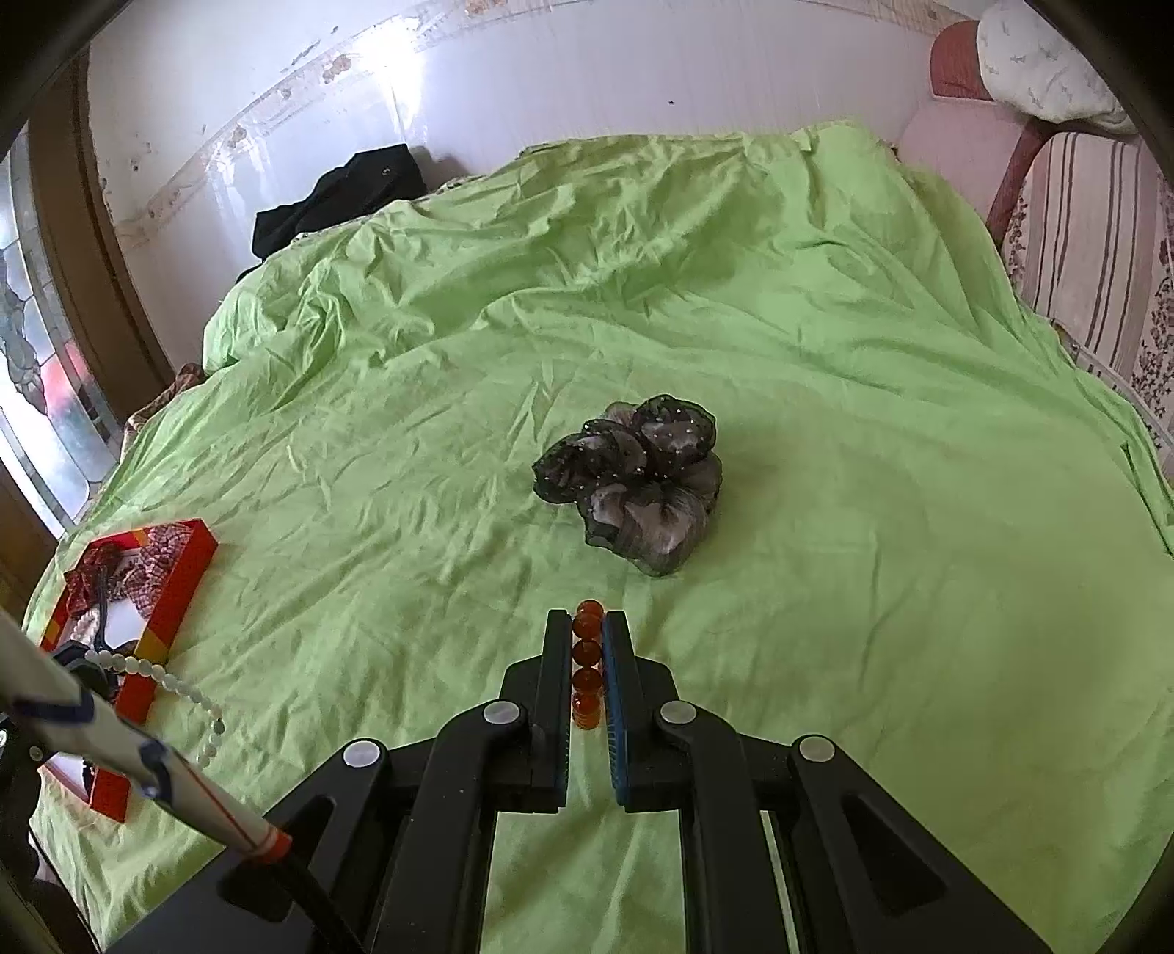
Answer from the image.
> With respect to the red-rimmed box located at (193, 558), is the dark sheer scrunchie on the right or the left as seen in the photo?
right
> Is the dark sheer scrunchie under 0.036 m wide? Write 1 for yes and 0 for no.
0
